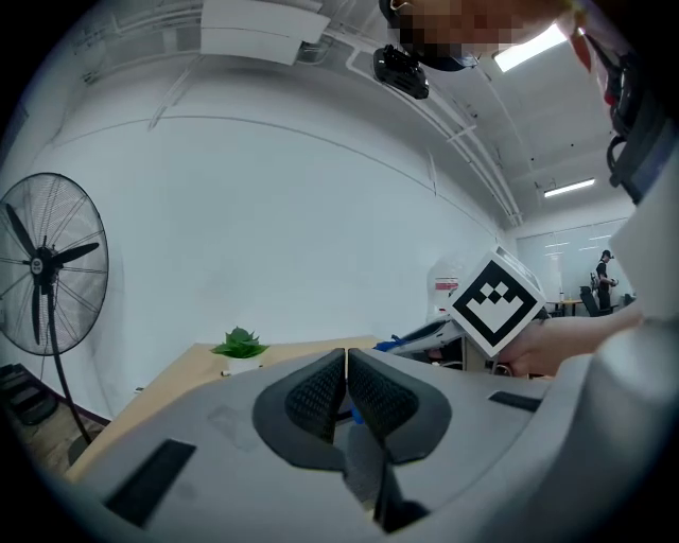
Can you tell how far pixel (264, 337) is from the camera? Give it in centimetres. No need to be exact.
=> Looking through the camera, pixel (264, 337) is about 71 cm away.
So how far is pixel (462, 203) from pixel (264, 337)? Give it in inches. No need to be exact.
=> The Euclidean distance from pixel (462, 203) to pixel (264, 337) measures 103 in.
